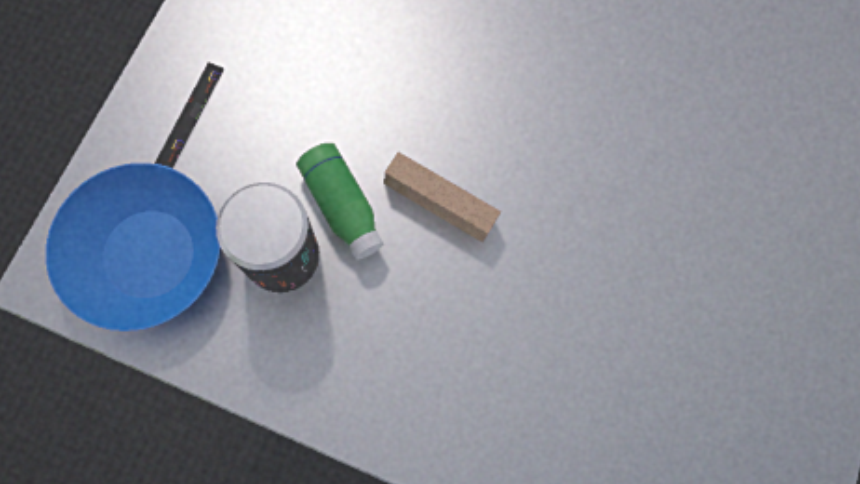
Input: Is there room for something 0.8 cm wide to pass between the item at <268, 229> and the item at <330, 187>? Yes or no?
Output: yes
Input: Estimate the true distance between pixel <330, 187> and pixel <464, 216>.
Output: 12.8 cm
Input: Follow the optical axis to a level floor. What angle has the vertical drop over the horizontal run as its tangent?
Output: 75 deg
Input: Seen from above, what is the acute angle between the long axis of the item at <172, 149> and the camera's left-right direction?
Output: 69 deg
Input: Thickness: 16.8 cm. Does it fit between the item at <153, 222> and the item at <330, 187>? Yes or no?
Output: no
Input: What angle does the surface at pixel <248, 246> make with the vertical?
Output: 90 deg
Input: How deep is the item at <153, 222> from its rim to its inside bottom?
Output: 3.8 cm
